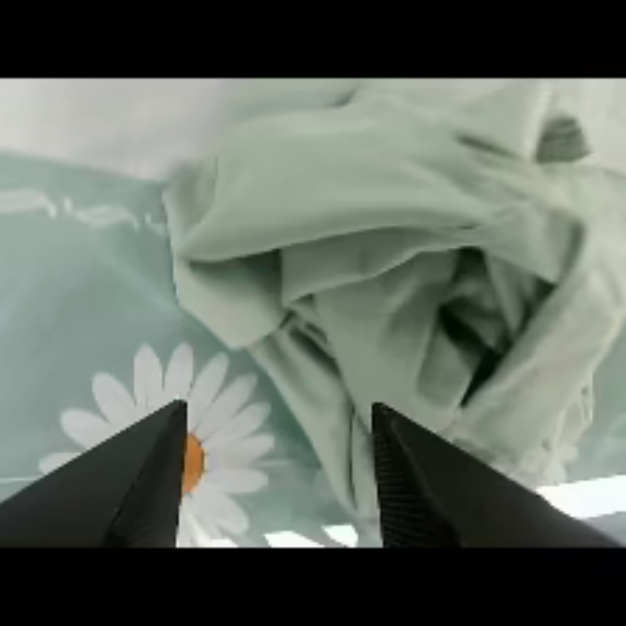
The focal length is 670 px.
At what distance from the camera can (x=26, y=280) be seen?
0.861ft

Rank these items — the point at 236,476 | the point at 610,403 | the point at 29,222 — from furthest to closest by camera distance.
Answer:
the point at 610,403
the point at 236,476
the point at 29,222

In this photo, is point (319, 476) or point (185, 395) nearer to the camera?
point (185, 395)

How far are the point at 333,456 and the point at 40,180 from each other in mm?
207

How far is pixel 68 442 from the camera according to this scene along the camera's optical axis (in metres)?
0.28

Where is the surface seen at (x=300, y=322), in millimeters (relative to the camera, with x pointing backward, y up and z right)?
(-338, 1, 4)

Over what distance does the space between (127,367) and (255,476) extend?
9.5 cm

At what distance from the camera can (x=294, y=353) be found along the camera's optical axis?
344 mm

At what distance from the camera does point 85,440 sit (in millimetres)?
283

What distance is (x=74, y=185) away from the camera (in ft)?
0.89

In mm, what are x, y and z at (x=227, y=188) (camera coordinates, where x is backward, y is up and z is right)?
(-304, 61, -29)

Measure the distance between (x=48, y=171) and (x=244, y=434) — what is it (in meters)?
0.15

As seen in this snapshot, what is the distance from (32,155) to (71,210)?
0.083 feet

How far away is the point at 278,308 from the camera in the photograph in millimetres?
333

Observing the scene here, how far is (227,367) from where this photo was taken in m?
0.32

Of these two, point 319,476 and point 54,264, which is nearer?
point 54,264

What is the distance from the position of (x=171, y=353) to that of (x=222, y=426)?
4.7cm

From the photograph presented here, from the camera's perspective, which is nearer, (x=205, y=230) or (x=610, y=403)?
(x=205, y=230)

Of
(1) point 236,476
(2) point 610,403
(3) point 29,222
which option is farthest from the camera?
(2) point 610,403

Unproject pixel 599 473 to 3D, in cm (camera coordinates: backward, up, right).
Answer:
(-56.9, -12.7, 26.1)

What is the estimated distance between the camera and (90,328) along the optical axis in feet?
0.92

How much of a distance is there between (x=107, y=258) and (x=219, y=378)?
79 mm

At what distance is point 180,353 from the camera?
306mm
